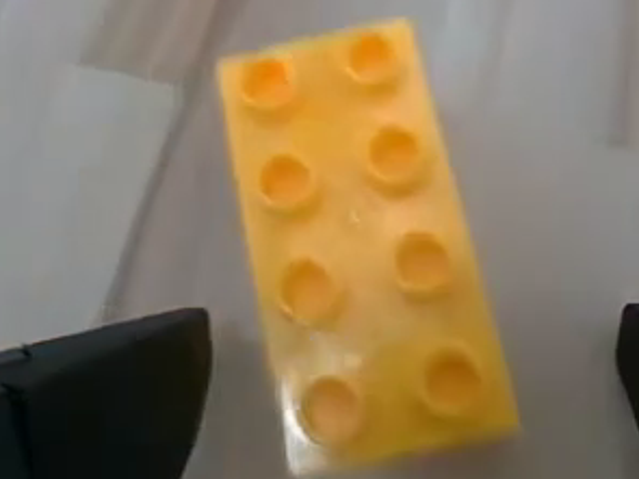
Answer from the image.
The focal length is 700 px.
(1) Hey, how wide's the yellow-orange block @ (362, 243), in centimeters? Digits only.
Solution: 3.0
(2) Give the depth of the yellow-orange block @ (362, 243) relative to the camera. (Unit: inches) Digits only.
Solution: 3.8
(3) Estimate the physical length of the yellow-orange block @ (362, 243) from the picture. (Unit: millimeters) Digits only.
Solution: 62
